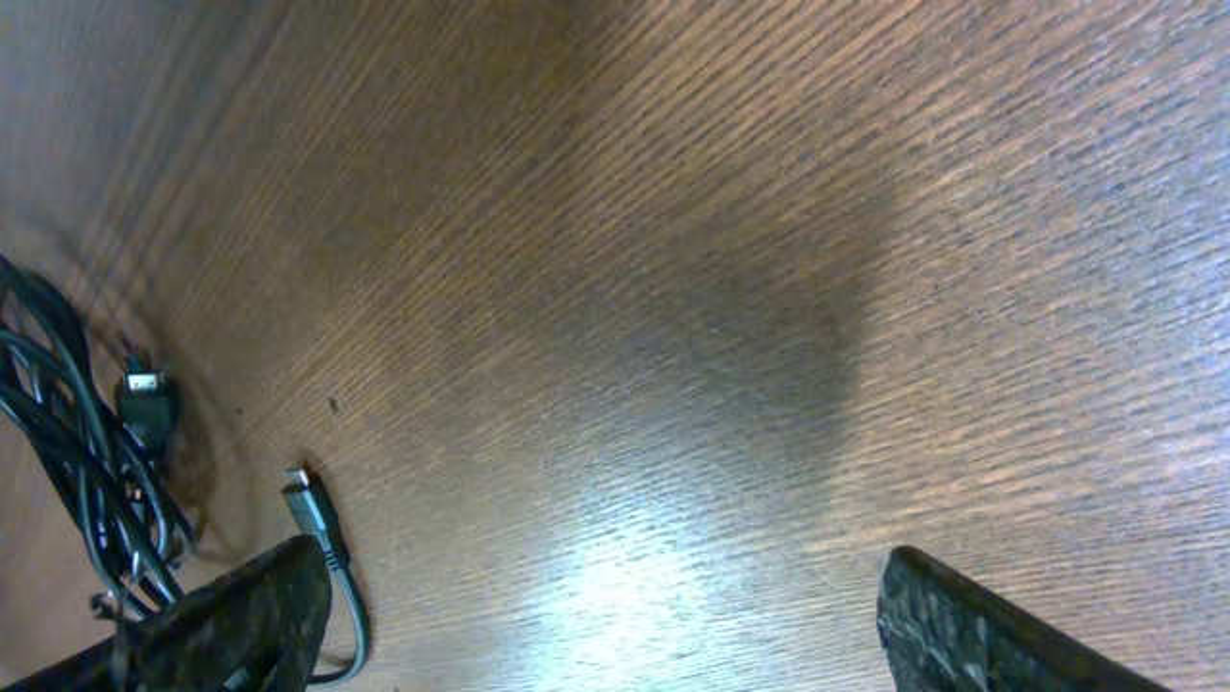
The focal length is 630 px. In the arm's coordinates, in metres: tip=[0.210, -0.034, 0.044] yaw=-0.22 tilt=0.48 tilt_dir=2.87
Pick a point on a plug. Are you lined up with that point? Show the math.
Plug: pixel (310, 502)
Going straight down, the gripper lands at: (727, 411)
Error right in the picture ≈ -0.156 m
Error up in the picture ≈ -0.079 m
Picture right, in the arm's axes = (cos(yaw), sin(yaw)) = (cos(-0.22), sin(-0.22)) = (0.976, -0.218)
Picture up, in the arm's axes = (-sin(yaw), cos(yaw)) = (0.218, 0.976)
Move = error right · picture right + error up · picture up = -0.156 · (0.976, -0.218) + (-0.079) · (0.218, 0.976) = (-0.169, -0.043) m
Goal = tip + move = (0.210, -0.034) + (-0.169, -0.043) = (0.041, -0.077) m
Length of the move = √((-0.169)² + (-0.043)²) = 0.174 m
Lined up (within 0.02 m)? 0.174 ≥ 0.02, so no
